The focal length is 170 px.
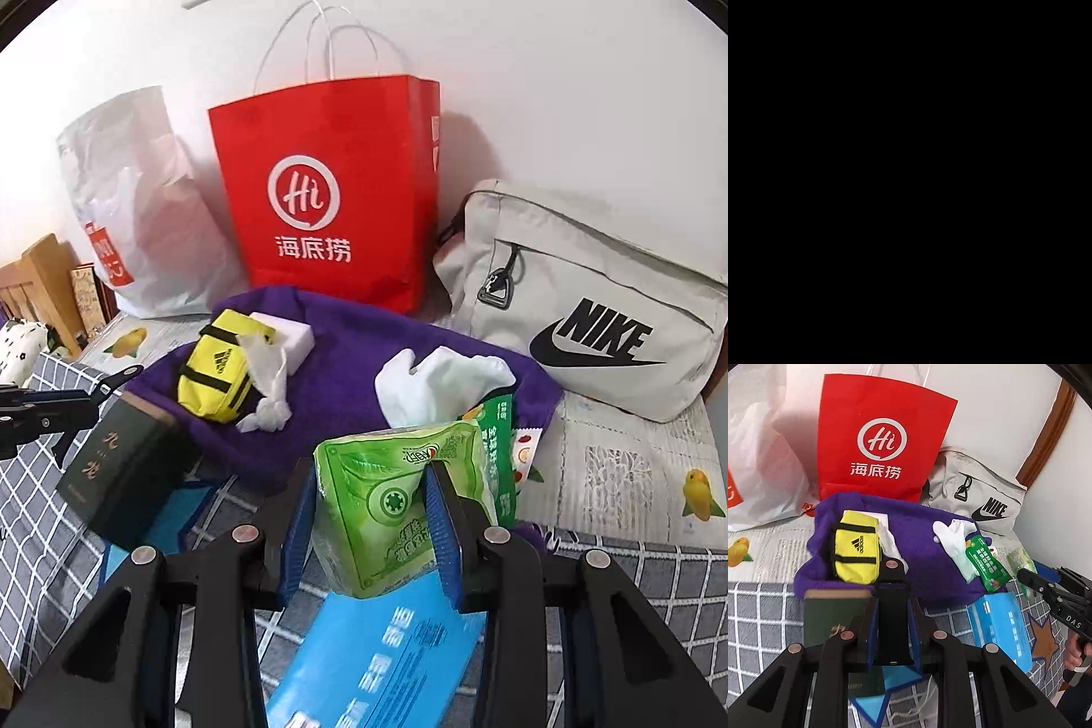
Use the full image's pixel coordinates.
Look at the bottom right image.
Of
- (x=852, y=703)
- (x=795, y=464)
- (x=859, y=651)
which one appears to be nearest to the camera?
(x=859, y=651)

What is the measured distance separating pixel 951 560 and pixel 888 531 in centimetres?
14.3

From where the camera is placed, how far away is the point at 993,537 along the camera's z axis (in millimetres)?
470

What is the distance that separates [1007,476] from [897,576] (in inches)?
18.13

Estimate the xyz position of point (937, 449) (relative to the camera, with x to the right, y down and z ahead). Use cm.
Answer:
(5.7, -18.8, 29.5)

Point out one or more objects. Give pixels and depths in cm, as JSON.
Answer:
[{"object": "yellow pouch", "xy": [856, 549], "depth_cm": 23.8}, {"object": "purple towel", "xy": [923, 543], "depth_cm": 34.1}]

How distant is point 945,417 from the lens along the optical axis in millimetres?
243

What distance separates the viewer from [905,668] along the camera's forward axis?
0.190m

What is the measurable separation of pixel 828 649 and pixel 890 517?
1.028 ft

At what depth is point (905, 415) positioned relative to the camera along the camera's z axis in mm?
228

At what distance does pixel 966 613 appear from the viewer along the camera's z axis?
0.915ft

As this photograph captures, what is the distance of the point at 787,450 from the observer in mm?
200

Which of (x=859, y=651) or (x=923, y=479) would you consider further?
(x=923, y=479)

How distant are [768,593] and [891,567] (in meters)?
0.184

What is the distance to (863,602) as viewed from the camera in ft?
0.572

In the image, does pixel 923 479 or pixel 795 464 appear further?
pixel 923 479

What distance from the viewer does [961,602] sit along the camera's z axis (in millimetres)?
268

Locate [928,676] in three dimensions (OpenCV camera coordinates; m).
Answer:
(0.031, 0.183, 0.192)
